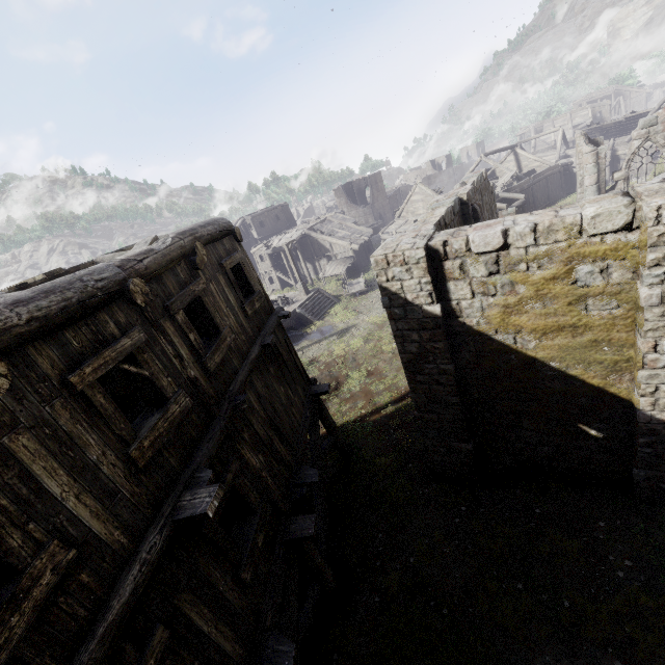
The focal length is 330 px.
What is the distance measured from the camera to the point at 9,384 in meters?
3.15

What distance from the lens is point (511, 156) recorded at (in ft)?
121

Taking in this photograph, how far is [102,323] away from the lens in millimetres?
4344

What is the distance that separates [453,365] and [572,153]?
1995 inches

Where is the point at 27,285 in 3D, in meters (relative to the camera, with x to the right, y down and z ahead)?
(-5.16, -0.80, 5.62)

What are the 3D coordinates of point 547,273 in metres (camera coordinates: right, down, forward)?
(4.07, -1.11, 6.30)

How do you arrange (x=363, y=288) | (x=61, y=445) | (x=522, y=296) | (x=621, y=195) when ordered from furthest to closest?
(x=363, y=288) > (x=522, y=296) > (x=621, y=195) > (x=61, y=445)

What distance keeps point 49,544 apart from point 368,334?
19836 millimetres

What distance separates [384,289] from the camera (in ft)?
26.0

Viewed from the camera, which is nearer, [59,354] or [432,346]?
[59,354]

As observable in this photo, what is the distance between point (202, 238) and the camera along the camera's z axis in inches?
277

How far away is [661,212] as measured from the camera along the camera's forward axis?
4906 mm

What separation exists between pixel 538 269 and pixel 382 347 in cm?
1375

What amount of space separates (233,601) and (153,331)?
13.7 feet

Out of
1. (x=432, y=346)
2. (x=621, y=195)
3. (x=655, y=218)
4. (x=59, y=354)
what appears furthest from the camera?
(x=432, y=346)

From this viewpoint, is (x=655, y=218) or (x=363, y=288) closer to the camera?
(x=655, y=218)

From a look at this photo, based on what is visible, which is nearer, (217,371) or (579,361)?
(217,371)

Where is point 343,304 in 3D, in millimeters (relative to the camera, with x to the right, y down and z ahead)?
(926, -2338, 28234)

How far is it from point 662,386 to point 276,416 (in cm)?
770

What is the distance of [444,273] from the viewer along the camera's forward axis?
730 centimetres

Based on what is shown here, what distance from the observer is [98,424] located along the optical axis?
152 inches

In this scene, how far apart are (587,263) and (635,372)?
2.35 meters

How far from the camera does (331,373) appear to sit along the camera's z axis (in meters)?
19.7
